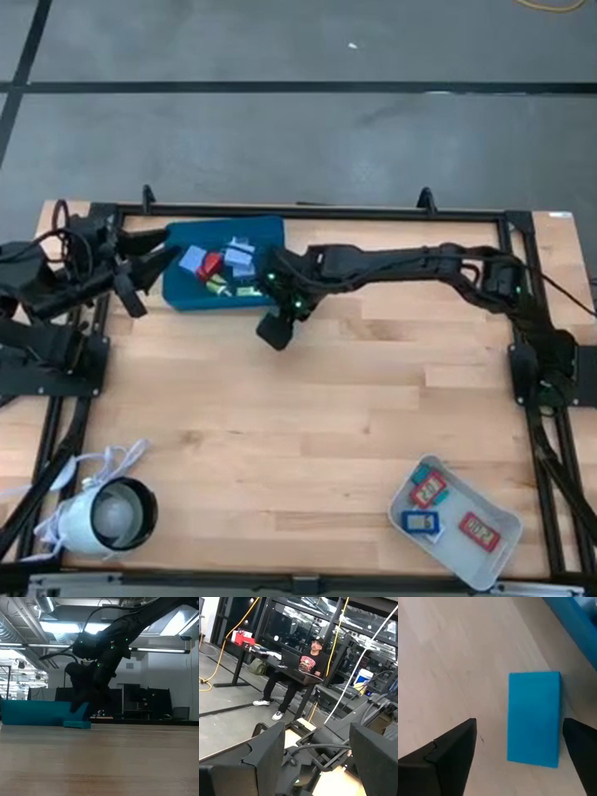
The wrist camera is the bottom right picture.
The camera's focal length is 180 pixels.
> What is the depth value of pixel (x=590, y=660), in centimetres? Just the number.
11.4
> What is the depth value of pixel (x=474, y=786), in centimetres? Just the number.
15.1
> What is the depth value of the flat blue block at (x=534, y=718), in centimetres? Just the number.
11.3
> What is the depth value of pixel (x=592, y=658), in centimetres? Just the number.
10.7
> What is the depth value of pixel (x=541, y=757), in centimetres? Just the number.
11.1
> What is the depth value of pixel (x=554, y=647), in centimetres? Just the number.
12.6
